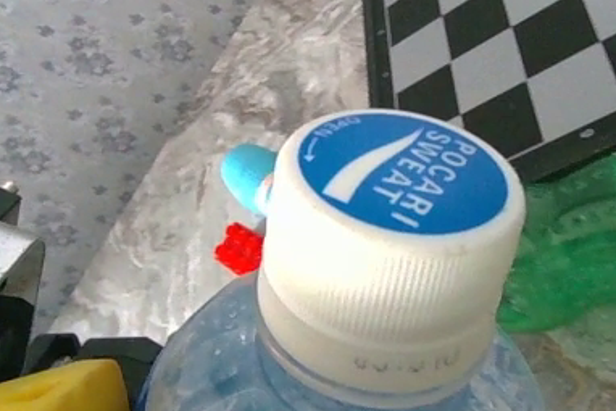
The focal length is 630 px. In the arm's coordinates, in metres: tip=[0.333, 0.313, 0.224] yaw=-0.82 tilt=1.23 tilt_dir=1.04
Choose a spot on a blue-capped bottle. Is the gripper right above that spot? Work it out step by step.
Blue-capped bottle: at (344, 394)
Spot straight below the gripper: (376, 387)
Offset right in the image ≈ 0.008 m, ignoring height (the point only appears left of the landing spot because of the viewpoint)
Offset up in the image ≈ -0.006 m
Image right, in the arm's axes = (cos(yaw), sin(yaw)) = (cos(-0.82), sin(-0.82)) = (0.682, -0.731)
Image up, in the arm's axes = (-sin(yaw), cos(yaw)) = (0.731, 0.682)
Move = offset right × image right + offset up × image up = 0.008 × (0.682, -0.731) + (-0.006) × (0.731, 0.682) = (0.001, -0.010) m
Target = tip + move = (0.333, 0.313) + (0.001, -0.010) = (0.334, 0.303) m
Distance to move = √(0.001² + (-0.010)²) = 0.010 m
Lined up (within 0.02 m)? 0.010 < 0.02, so yes
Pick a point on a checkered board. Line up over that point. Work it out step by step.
Checkered board: at (531, 18)
Spot straight below the gripper: (376, 387)
Offset right in the image ≈ -0.009 m, ignoring height (the point only appears right of the landing spot because of the viewpoint)
Offset up in the image ≈ 0.234 m
Image right, in the arm's axes = (cos(yaw), sin(yaw)) = (cos(-0.82), sin(-0.82)) = (0.682, -0.731)
Image up, in the arm's axes = (-sin(yaw), cos(yaw)) = (0.731, 0.682)
Move = offset right × image right + offset up × image up = -0.009 × (0.682, -0.731) + 0.234 × (0.731, 0.682) = (0.165, 0.166) m
Target = tip + move = (0.333, 0.313) + (0.165, 0.166) = (0.498, 0.479) m
Distance to move = √(0.165² + 0.166²) = 0.234 m
Lined up already (within 0.02 m)? 0.234 ≥ 0.02, so no
